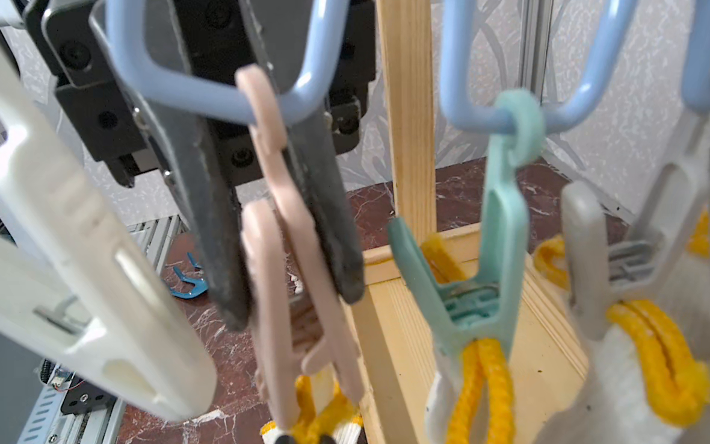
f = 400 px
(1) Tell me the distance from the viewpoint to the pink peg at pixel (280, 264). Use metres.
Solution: around 0.072 m
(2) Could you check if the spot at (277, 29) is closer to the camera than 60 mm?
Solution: no
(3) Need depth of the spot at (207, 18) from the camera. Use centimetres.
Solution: around 10.7 cm
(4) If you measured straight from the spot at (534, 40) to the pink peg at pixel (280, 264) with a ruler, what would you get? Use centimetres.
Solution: around 80.7 cm
